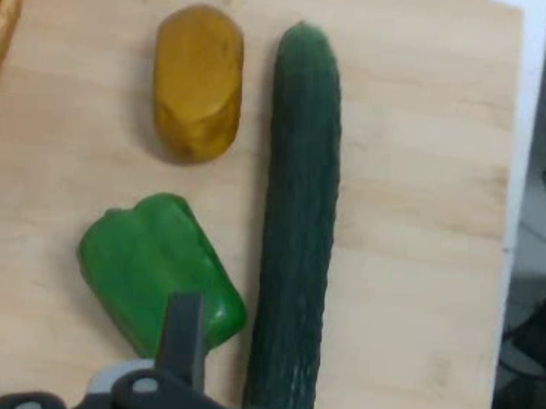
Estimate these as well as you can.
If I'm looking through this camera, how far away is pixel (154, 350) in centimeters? Roughly 42.3 centimeters
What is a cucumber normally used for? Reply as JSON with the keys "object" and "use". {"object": "cucumber", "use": "eating, often sliced in salads"}
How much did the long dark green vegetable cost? I can't tell its price from a photo.
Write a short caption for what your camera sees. Vegetables on a light wooden surface
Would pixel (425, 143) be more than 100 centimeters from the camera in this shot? No
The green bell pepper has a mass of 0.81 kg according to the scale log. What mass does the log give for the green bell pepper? 0.81 kg
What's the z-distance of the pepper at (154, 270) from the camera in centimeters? Roughly 42.5 centimeters
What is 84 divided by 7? 12
